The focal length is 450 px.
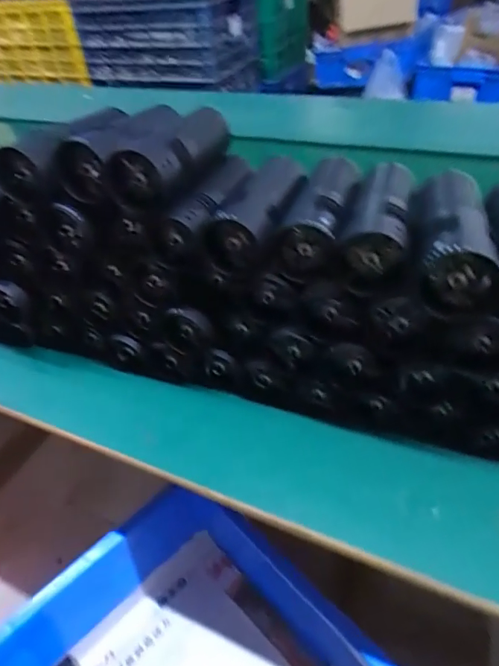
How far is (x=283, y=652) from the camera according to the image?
59.7 cm

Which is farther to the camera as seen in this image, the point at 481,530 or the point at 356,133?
the point at 356,133

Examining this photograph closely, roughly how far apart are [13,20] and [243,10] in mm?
1040

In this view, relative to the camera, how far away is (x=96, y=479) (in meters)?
1.26

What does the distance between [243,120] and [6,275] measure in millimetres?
972

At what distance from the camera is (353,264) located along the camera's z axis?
355mm

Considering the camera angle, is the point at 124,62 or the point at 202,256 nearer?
the point at 202,256

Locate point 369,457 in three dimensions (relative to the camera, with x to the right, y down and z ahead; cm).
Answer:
(11.3, 11.7, 42.5)

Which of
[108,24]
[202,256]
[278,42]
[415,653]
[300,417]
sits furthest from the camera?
[278,42]

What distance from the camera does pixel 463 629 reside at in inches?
22.57

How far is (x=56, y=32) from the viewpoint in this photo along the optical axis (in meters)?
2.00

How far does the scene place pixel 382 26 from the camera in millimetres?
2009

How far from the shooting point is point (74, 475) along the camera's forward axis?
1.28 meters

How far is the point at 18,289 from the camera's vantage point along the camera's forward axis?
0.52m

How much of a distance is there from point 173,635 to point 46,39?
7.747 feet

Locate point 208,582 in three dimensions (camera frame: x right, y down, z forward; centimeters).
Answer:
(-6.0, 36.8, 66.5)

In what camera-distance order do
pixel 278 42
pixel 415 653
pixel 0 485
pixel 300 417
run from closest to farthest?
pixel 300 417 → pixel 415 653 → pixel 0 485 → pixel 278 42

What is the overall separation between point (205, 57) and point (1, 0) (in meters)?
1.06

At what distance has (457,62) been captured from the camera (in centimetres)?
195.3

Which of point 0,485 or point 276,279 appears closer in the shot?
point 276,279

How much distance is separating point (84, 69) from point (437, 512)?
2245 millimetres

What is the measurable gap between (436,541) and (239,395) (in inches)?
9.19

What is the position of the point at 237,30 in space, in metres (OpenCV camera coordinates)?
(-0.052, -1.363, 2.033)
